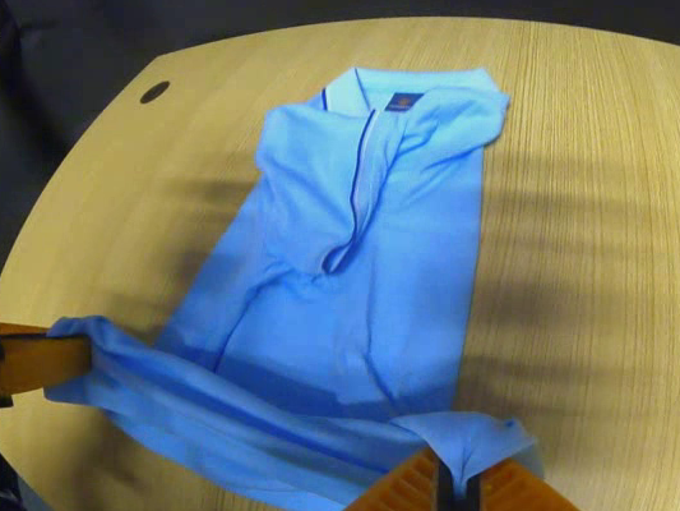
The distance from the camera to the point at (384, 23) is 48 centimetres.
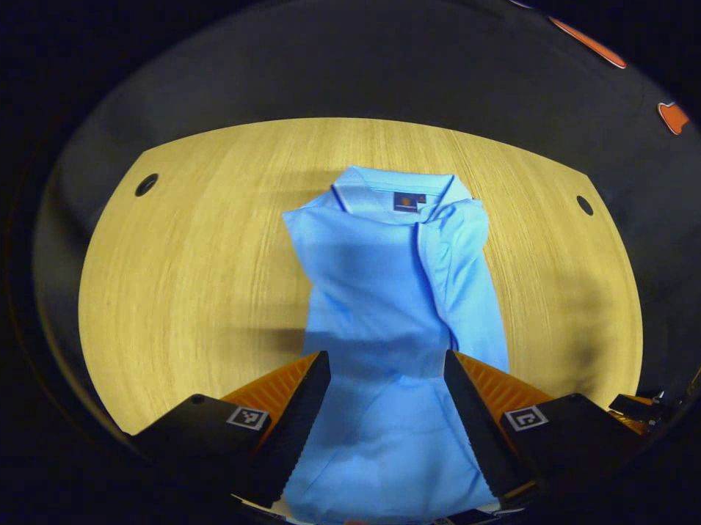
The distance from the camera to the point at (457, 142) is 35 centimetres.
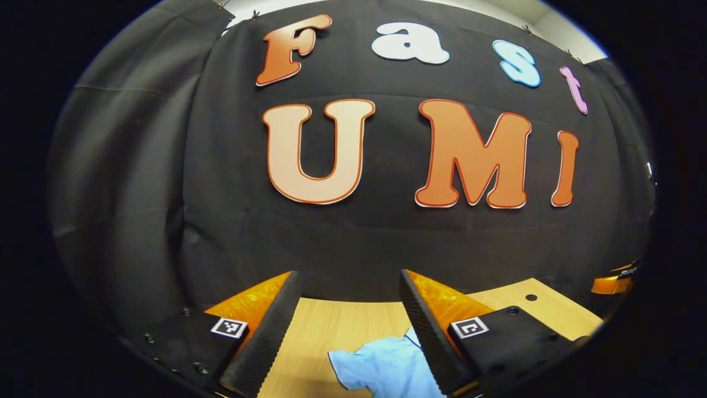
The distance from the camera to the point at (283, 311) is 10 centimetres.
